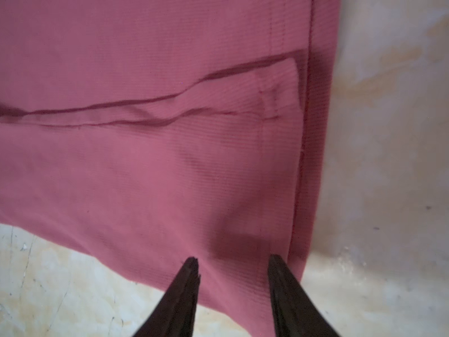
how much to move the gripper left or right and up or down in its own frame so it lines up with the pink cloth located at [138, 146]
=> left by 5.5 centimetres, up by 4.5 centimetres
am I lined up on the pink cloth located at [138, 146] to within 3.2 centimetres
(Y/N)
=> N
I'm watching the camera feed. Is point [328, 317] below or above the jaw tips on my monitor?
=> below
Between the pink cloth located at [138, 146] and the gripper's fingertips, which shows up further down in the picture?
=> the gripper's fingertips
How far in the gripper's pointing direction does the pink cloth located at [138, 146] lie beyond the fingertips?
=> about 4.5 centimetres
